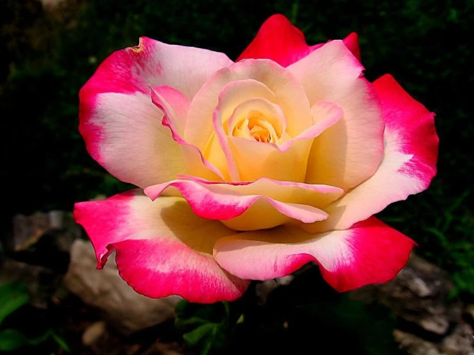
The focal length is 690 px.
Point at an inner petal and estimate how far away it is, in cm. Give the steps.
Location: (257, 121)
Endpoints: (228, 120), (286, 122)
Span in pixels = √((286 - 228)² + (122 - 120)²) = 58 px
Real span ≈ 1.8 cm
Distance from the camera = focal length × real span / span in pixels = 690 × 1.8 / 58 = 21.4 cm
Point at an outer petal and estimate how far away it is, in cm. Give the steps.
Location: (326, 250)
Endpoints: (214, 254), (408, 254)
Span in pixels = 408 - 214 = 194 px
Real span ≈ 5.6 cm
Distance from the camera = focal length × real span / span in pixels = 690 × 5.6 / 194 = 19.9 cm
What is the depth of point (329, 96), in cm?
22.3
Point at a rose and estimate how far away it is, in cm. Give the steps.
Location: (251, 163)
Endpoints: (97, 161), (436, 158)
Span in pixels = √((436 - 97)² + (161 - 158)²) = 339 px
Real span ≈ 10.6 cm
Distance from the camera = focal length × real span / span in pixels = 690 × 10.6 / 339 = 21.6 cm
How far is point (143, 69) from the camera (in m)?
0.232
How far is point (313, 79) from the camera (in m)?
0.227
